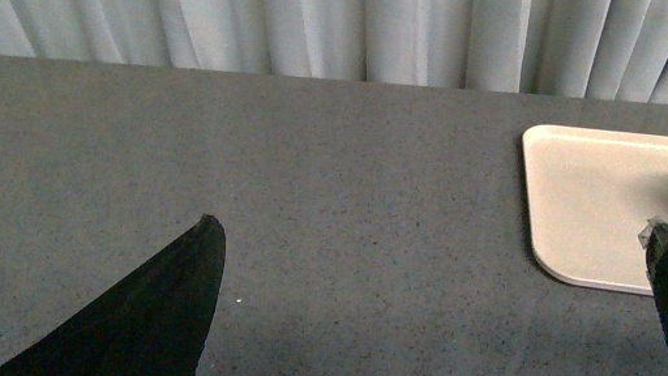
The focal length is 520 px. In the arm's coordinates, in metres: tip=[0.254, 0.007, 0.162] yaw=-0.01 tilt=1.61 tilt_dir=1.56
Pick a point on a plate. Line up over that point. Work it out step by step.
Plate: pixel (606, 196)
Going straight down, the gripper lands: below the image
Error right in the image: about 0.208 m
Error up in the image: about 0.319 m
Image right, in the arm's axes = (cos(yaw), sin(yaw)) = (cos(-0.01), sin(-0.01)) = (1.000, -0.010)
Image up, in the arm's axes = (-sin(yaw), cos(yaw)) = (0.010, 1.000)
Move = error right * image right + error up * image up = 0.208 * (1.000, -0.010) + 0.319 * (0.010, 1.000) = (0.211, 0.317) m
Target = tip + move = (0.254, 0.007) + (0.211, 0.317) = (0.465, 0.324) m
Length of the move = sqrt(0.211^2 + 0.317^2) = 0.381 m
Already lined up (within 0.02 m)? 0.381 >= 0.02, so no
